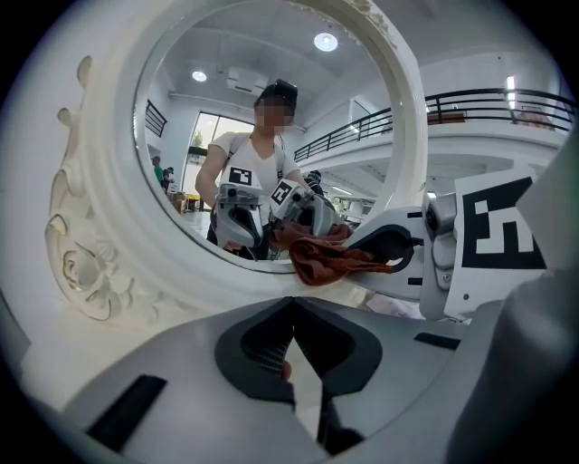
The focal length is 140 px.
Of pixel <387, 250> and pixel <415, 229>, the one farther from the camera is pixel <387, 250>.
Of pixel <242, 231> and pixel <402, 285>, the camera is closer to pixel <402, 285>.
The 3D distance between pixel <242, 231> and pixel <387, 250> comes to 0.220 m.
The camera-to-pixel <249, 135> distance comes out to 0.572 m.
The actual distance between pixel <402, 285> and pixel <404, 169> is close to 0.258 m.
